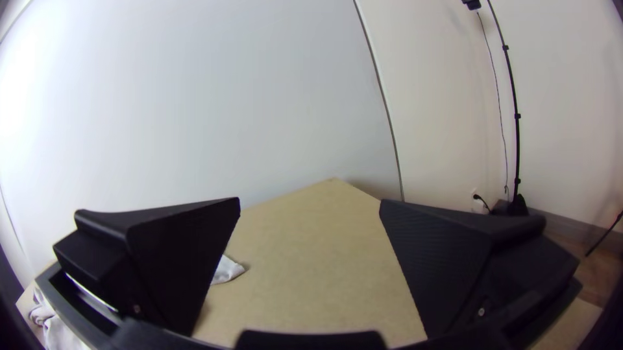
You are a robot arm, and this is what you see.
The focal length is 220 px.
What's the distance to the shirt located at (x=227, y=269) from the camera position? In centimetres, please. around 29.5 cm
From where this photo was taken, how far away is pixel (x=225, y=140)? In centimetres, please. around 55.4 cm
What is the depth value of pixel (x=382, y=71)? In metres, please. around 0.681 m
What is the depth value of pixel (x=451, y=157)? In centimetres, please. around 84.3 cm
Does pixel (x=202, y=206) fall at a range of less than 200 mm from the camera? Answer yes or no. yes
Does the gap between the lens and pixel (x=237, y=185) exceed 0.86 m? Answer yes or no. no
